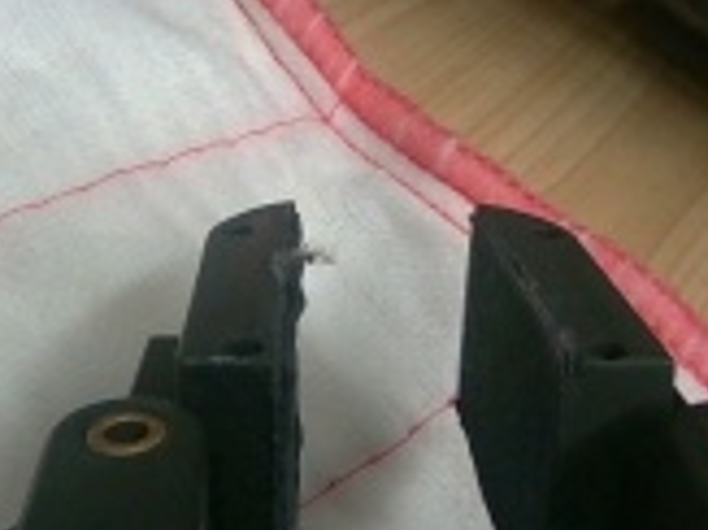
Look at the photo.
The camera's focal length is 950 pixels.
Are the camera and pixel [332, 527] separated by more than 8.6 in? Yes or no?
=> No
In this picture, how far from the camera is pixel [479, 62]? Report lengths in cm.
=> It's 17.5 cm away.
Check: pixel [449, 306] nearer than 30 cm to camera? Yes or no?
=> Yes
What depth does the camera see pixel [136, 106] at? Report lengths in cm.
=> 14.4 cm or so.
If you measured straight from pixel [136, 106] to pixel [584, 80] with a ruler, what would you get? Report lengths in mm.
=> Approximately 87 mm.
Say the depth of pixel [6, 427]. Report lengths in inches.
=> 4.5 in or so.
